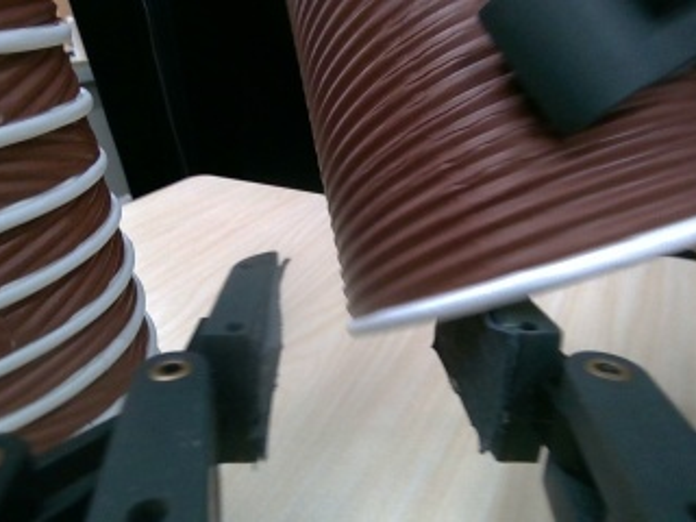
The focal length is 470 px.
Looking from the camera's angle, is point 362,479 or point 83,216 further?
point 362,479

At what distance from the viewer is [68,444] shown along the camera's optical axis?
6.5cm

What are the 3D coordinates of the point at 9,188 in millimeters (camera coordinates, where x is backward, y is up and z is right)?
(-88, 14, -67)

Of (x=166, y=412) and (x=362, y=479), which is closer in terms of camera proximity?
(x=166, y=412)

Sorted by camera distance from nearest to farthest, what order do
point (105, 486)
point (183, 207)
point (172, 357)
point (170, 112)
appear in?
1. point (105, 486)
2. point (172, 357)
3. point (183, 207)
4. point (170, 112)

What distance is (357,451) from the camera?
24.8cm

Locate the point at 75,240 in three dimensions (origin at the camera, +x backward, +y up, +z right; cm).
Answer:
(-10.2, 0.5, -6.2)

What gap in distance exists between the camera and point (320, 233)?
467 mm

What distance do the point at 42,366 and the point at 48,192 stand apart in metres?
0.038

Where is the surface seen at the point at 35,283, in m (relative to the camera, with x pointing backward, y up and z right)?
(-0.093, -0.005, -0.065)

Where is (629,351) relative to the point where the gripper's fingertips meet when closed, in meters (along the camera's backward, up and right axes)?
(-0.196, -0.049, 0.176)

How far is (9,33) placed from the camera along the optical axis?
0.270 ft

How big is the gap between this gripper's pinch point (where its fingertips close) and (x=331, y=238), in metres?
0.349

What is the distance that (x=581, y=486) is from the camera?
71 mm

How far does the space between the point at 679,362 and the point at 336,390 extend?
0.209 m

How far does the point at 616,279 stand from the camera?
0.382 m

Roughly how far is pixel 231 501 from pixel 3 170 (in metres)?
0.191

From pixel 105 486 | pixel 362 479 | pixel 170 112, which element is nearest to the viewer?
pixel 105 486

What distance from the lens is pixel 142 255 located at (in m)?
0.442

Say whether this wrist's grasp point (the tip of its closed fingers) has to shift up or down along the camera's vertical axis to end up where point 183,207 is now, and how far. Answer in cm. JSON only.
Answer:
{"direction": "up", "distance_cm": 7.0}

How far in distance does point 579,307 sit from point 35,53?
354mm

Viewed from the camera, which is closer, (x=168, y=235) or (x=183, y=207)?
(x=168, y=235)

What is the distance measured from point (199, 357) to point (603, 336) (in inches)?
12.41

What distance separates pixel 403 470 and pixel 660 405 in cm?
19.1

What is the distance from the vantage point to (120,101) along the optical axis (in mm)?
1094

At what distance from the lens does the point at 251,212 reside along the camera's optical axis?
1.704 feet

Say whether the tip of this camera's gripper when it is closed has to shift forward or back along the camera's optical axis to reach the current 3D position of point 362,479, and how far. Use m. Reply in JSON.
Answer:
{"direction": "forward", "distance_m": 0.119}
